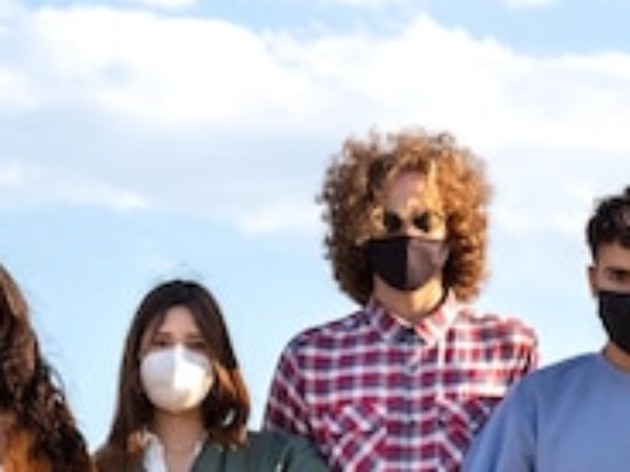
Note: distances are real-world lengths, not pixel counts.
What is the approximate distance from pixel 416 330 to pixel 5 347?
1088 mm

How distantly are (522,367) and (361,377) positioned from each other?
1.49ft

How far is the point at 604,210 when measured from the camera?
6696mm

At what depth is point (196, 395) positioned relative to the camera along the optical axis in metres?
6.49

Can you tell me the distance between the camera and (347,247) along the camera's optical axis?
708cm

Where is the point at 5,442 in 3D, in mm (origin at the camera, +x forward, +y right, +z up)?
(6611, -805, -538)

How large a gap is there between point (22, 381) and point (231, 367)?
0.55m

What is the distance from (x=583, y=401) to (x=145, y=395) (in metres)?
1.12

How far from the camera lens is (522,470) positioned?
6.49m

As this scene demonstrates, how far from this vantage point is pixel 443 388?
6731mm

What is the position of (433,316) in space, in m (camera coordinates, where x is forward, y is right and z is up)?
(6.84, 0.31, -0.21)

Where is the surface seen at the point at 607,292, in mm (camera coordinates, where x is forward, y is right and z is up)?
(6543, 740, -144)

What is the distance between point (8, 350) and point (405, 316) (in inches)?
41.7

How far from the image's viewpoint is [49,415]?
6.61 m

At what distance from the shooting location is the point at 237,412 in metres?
6.59

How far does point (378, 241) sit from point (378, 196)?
15cm

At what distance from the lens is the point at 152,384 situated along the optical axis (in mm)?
6512

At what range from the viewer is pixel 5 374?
21.8ft
